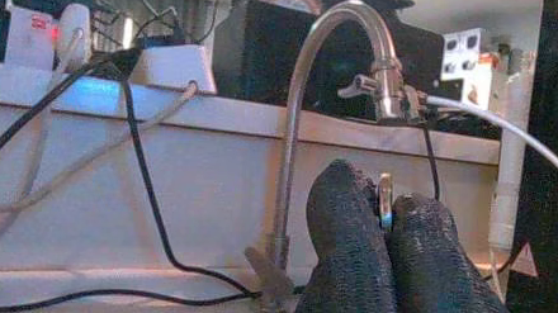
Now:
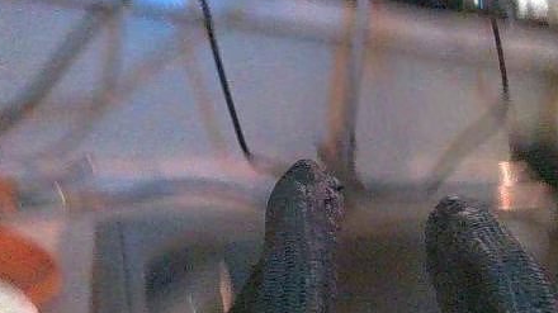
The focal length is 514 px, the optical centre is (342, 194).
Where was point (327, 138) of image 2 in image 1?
[258, 240]
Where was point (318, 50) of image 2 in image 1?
[251, 152]
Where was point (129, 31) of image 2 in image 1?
[54, 135]
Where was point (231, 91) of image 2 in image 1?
[160, 194]
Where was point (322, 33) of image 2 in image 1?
[254, 136]
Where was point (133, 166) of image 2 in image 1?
[51, 272]
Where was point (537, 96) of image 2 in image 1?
[469, 193]
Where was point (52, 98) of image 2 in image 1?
out of view
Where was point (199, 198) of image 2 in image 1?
[122, 303]
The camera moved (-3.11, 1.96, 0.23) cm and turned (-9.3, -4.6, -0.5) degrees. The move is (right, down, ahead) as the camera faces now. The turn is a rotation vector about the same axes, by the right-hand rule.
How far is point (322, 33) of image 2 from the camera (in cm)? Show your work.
In image 1: (254, 136)
Lens distortion: small
Corrected for the turn = (254, 136) rotated by (9.3, 4.6, 0.5) degrees = (295, 50)
Shift in x = 295 - 322 = -27 px
Pixels from centre = 295 - 342 = -47 px
Depth = (focal length * move right - pixels from centre * move ahead) / shift = (514 * (-3.11) - (-47) * 0.23) / (-27) = (-1598.54 - (-10.81)) / (-27) = -1587.73 / (-27) = 58.8 cm
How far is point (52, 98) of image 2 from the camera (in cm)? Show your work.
In image 1: out of view, so can't triangulate
Depth: about 47.9 cm
